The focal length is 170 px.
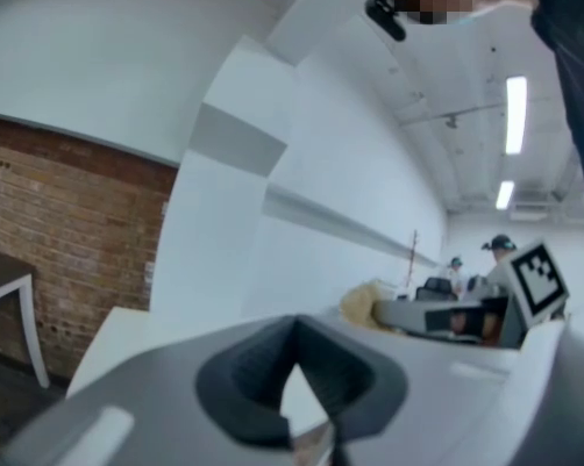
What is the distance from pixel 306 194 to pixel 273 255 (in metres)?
0.432

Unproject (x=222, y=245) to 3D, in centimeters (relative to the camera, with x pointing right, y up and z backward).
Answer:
(-30.9, -5.8, -75.4)

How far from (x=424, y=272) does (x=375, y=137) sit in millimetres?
2926

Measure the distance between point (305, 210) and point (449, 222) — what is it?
5239 millimetres

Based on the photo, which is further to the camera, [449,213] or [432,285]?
[449,213]

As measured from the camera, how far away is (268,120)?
685 mm

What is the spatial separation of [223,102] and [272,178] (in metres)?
0.437

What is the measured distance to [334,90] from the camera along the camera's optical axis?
120.5 cm

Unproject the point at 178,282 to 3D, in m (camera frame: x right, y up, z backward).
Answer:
(-0.473, -0.211, -0.648)

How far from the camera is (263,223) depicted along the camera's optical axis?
41.78 inches

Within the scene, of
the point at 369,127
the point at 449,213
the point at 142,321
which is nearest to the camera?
the point at 142,321

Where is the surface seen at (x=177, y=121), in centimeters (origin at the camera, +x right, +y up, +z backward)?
(-53.5, 51.9, -64.8)

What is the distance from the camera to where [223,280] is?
75.9 cm

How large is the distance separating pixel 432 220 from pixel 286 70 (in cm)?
353.7

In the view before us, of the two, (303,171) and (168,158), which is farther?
(303,171)

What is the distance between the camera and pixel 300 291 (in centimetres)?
124.9

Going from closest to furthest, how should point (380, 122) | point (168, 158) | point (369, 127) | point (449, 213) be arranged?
point (168, 158) → point (369, 127) → point (380, 122) → point (449, 213)

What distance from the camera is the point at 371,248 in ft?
5.828

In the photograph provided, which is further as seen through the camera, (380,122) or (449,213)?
(449,213)

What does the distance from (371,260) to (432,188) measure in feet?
8.395

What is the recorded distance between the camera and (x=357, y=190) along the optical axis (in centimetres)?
135.3

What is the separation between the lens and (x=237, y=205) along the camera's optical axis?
30.98 inches

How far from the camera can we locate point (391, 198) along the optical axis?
5.666 feet
